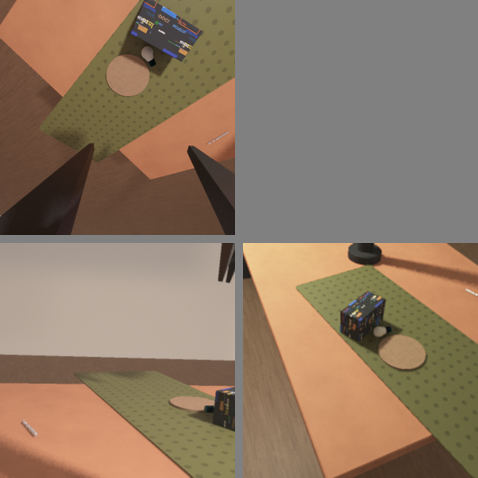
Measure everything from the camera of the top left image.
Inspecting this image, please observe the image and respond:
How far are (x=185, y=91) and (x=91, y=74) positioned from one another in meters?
0.20

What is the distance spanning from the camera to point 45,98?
110.5cm

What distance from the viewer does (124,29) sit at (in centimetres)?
22.9

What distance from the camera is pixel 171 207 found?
84.13 inches

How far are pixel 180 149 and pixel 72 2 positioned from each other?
41.1 centimetres

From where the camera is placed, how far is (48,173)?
6.080 ft

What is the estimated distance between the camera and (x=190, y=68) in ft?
0.83

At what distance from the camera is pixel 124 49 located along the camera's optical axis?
247 millimetres

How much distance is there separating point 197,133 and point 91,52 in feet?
1.04

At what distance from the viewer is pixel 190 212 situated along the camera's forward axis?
2181mm

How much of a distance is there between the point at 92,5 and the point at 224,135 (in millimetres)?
406

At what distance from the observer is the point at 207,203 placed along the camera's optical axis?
194.0cm

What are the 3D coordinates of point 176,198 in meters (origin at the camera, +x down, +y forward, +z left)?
(1.137, 1.924, -0.837)

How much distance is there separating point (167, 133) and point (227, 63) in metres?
0.20

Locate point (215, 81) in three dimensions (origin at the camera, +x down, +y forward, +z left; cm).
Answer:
(-7.1, 26.1, -19.2)

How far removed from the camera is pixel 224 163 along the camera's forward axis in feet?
4.42

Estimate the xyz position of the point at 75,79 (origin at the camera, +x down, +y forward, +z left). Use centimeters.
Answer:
(-8.1, 29.8, 8.9)
